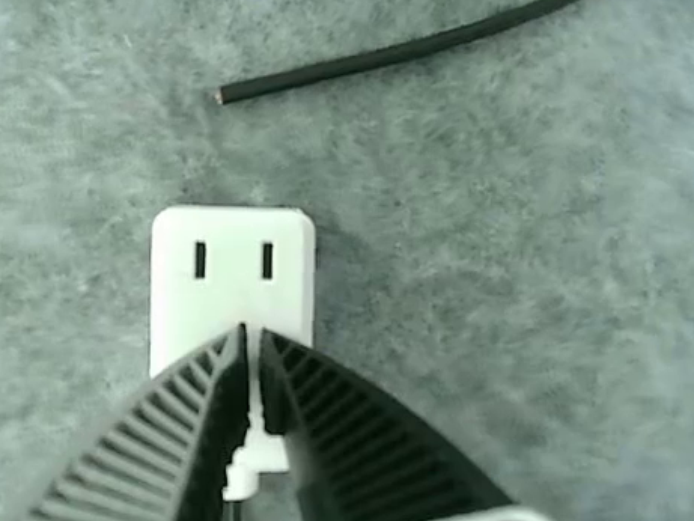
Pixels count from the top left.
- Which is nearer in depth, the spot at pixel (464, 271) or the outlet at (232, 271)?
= outlet at (232, 271)
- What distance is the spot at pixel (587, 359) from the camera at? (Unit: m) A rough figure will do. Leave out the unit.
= 0.15
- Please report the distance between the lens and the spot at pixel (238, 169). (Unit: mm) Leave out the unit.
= 140
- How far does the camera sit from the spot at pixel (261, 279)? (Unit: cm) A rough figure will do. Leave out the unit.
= 13
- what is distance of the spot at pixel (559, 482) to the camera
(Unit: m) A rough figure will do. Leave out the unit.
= 0.15
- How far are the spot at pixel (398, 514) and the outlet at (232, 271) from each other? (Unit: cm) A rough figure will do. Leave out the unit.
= 6
